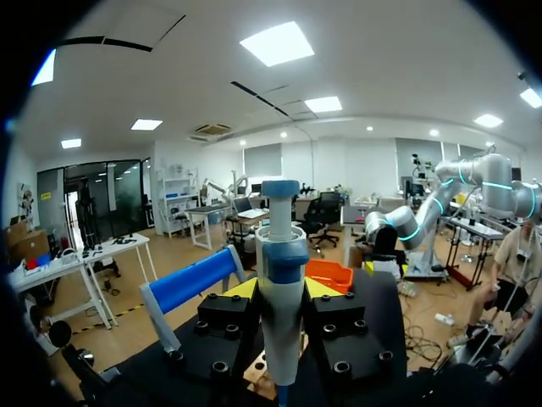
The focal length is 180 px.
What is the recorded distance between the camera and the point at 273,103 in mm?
2776

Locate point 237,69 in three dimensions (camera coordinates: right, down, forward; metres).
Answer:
(-0.518, -1.743, 1.628)

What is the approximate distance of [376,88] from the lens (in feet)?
6.421

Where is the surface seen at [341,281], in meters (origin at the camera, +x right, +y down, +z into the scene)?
(0.276, 0.307, 0.734)

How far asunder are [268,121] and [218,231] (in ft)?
9.695

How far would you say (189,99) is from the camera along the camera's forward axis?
2.175 meters

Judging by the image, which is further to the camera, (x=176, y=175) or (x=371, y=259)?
(x=176, y=175)

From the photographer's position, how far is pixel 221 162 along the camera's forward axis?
5.795 meters

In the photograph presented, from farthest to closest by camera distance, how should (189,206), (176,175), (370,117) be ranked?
(189,206)
(176,175)
(370,117)

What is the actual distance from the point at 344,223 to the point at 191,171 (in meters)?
4.606

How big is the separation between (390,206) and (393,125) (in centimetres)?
224.1

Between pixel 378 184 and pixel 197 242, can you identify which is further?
pixel 378 184

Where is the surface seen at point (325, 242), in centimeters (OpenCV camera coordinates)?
(87.1, 58.4, 334.5)

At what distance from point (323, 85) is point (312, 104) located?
26.16 inches

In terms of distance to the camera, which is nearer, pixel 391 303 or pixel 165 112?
pixel 391 303

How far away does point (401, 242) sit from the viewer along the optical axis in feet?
1.865

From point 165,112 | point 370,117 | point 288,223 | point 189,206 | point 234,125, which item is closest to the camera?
point 288,223

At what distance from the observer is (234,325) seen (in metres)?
0.064

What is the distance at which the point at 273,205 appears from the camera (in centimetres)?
8.2

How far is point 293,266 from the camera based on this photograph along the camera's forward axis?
0.255 ft

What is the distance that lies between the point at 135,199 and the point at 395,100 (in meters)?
7.054

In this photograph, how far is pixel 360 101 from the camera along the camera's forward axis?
8.291 feet

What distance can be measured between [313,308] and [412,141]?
595.5cm
